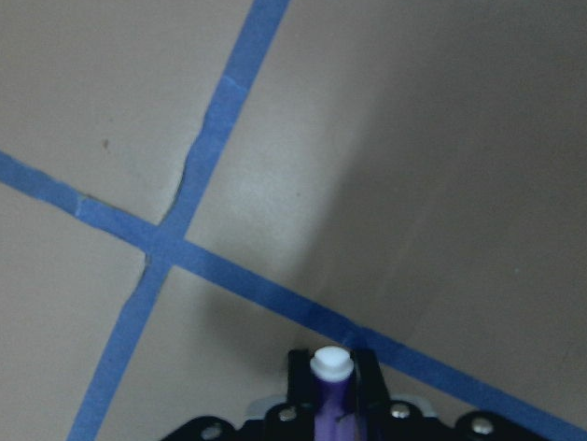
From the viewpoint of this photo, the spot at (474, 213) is 14.1 centimetres away.
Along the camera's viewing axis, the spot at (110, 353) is 15.9 centimetres out.
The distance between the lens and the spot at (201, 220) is 14.7 centimetres.
